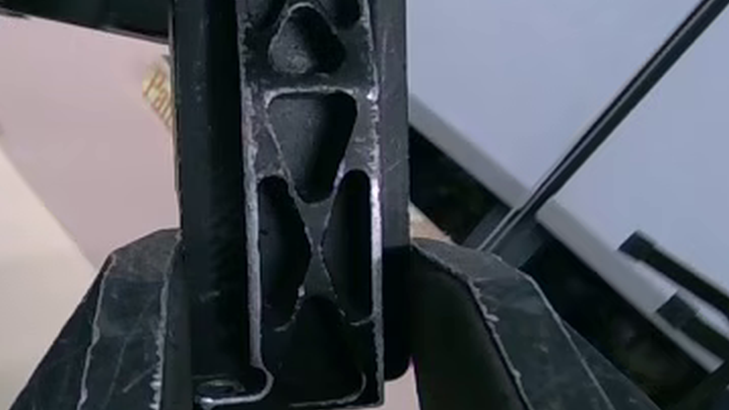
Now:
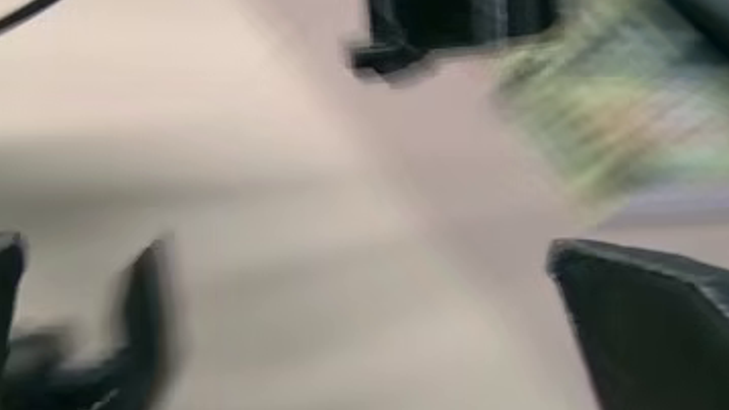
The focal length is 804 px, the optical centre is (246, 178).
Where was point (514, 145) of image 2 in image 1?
hidden
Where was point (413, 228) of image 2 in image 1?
hidden
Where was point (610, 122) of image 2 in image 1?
hidden
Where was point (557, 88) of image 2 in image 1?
hidden
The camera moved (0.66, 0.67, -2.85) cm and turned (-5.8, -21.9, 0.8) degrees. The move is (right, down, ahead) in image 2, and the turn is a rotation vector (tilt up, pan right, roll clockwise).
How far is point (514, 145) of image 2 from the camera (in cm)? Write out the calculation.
Match in image 1: hidden, so can't triangulate
Depth ≈ 51.6 cm
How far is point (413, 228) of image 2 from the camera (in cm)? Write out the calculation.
Match in image 1: hidden, so can't triangulate
Depth ≈ 42.5 cm
